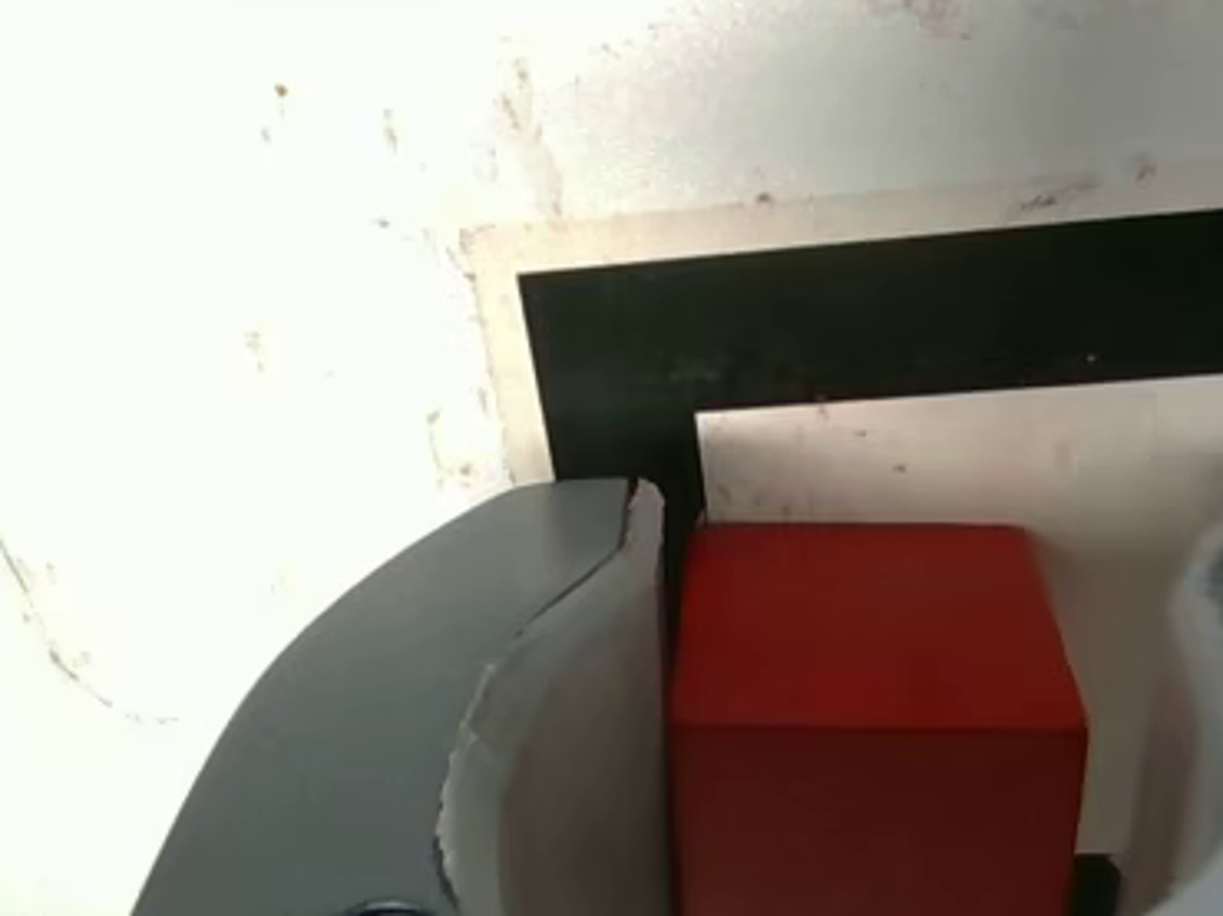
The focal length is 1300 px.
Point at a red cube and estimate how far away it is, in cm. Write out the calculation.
Position in the image: (870, 745)
Edge pixels: (672, 762), (1085, 762)
Apparent span = 1085 - 672 = 413 px
Real span ≈ 3.9 cm
Depth = focal length · real span / apparent span = 1300 · 3.9 / 413 = 12.3 cm
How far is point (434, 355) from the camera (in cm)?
15.1
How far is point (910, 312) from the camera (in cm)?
14.1
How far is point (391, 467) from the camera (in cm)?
16.0
